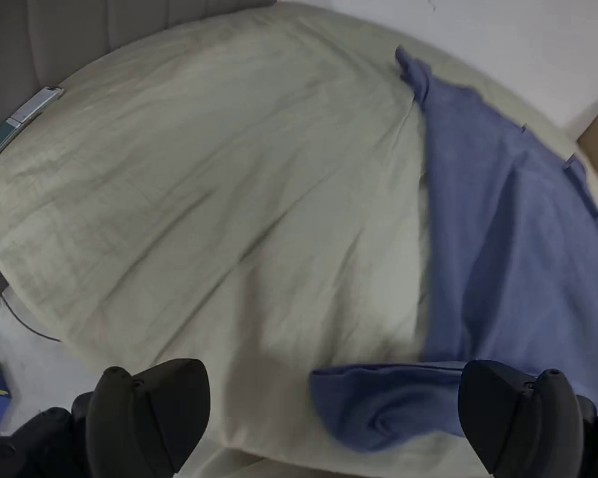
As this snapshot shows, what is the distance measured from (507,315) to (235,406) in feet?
0.644

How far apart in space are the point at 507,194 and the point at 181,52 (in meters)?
0.500

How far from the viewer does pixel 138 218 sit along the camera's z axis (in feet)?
0.504

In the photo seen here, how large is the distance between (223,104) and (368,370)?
0.261 meters

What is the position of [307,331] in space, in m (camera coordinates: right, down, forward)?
(0.004, 0.048, 0.130)

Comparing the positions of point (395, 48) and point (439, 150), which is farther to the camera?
point (395, 48)

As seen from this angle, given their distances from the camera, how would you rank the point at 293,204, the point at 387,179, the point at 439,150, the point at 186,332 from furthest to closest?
the point at 439,150 > the point at 387,179 > the point at 293,204 > the point at 186,332

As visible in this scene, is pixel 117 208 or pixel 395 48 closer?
pixel 117 208

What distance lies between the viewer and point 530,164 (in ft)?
0.941

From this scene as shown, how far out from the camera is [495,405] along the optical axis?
0.180ft

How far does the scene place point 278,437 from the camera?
0.100 meters

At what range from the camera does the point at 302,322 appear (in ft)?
0.436

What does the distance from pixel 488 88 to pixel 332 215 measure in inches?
30.96

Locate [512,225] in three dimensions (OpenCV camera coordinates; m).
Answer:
(0.208, -0.015, 0.199)

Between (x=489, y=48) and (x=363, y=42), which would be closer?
(x=363, y=42)

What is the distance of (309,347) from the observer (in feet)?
0.415

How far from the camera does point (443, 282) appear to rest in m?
0.161

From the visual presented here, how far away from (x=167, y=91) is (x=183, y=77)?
42mm

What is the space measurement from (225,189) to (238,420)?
141mm

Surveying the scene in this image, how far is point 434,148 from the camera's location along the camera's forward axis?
0.252 metres

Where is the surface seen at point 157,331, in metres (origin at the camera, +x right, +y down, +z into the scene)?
(-0.074, 0.046, 0.119)

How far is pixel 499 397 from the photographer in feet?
0.178

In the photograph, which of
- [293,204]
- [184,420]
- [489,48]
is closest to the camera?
[184,420]
